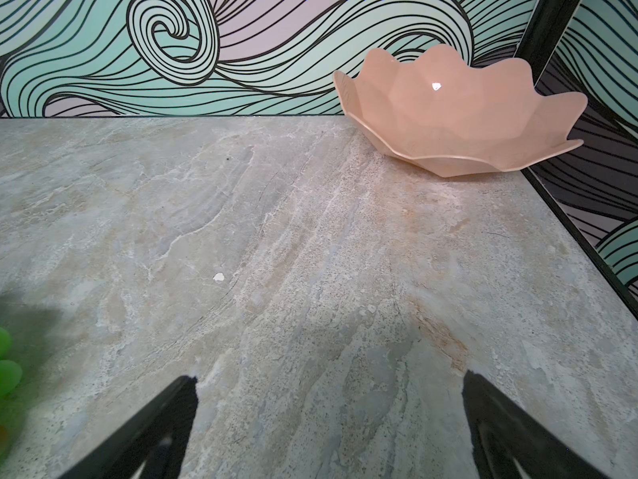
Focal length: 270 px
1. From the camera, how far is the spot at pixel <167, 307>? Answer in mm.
205 mm
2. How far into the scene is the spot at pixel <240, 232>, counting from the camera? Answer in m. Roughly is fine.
0.25 m
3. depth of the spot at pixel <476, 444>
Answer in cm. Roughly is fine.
9 cm
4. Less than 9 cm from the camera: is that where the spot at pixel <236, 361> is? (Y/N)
N
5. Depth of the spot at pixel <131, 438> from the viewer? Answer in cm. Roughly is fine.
7 cm
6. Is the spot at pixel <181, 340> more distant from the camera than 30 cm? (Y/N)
N
